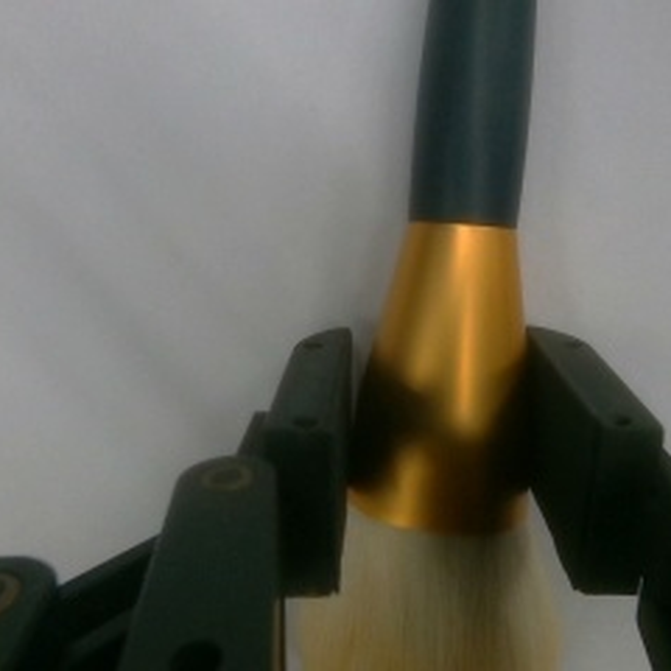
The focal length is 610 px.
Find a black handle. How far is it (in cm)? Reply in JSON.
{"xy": [479, 34], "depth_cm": 8.1}
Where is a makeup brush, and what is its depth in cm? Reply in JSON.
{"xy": [443, 605], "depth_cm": 7.8}
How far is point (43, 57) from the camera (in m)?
0.103
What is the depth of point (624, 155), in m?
0.106
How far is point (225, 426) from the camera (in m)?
0.119
